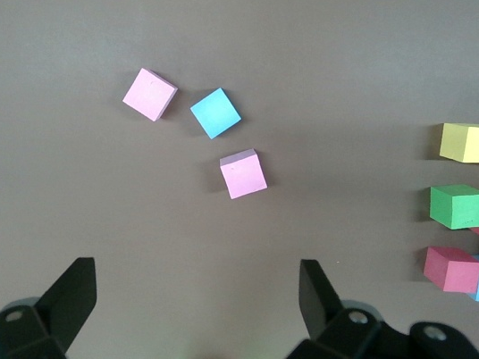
**Question:** Would the gripper still be short of the pink block seen at (149, 95) after advancing 80 cm in the direction it points?
**Answer:** No.

**Question:** How much up-down offset separates the pink block seen at (149, 95) from the TCP's approach line in the tool frame, in cm?
**Answer:** 11.3 cm up.

**Question:** How far should the hand move laterally to line up with the pink block seen at (149, 95), in cm?
**Answer:** 10.0 cm left.

